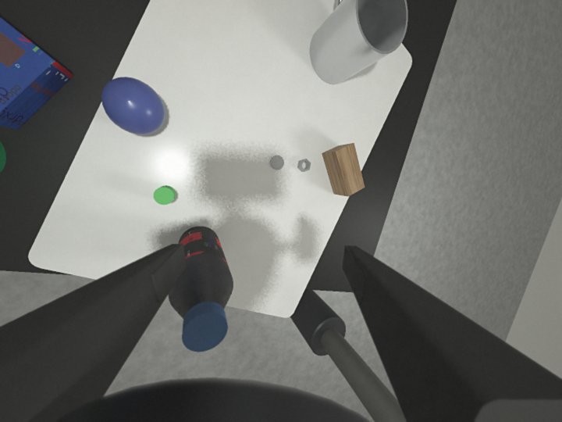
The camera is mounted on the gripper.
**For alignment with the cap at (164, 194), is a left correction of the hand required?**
Yep

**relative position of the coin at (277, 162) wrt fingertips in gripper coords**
Right: 0.2 in, up: 1.5 in, forward: 8.7 in

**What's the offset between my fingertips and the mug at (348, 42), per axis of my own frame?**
Right: 3.8 in, up: 7.5 in, forward: 7.6 in

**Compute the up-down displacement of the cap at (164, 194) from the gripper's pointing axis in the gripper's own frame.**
Up: 0.3 in

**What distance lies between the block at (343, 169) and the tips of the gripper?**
10.0 in

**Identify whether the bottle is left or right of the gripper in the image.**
Left

